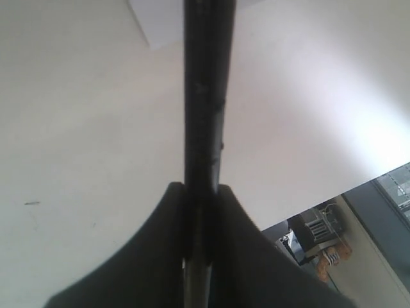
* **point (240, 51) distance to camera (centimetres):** 15.9
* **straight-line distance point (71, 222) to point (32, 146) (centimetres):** 7.5
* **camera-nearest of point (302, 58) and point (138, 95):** point (138, 95)
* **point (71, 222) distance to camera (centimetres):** 20.5
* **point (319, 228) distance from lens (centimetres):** 225.6
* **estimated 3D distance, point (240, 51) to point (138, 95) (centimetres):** 5.6
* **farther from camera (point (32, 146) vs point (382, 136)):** point (382, 136)
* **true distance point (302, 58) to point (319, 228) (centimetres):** 230.9
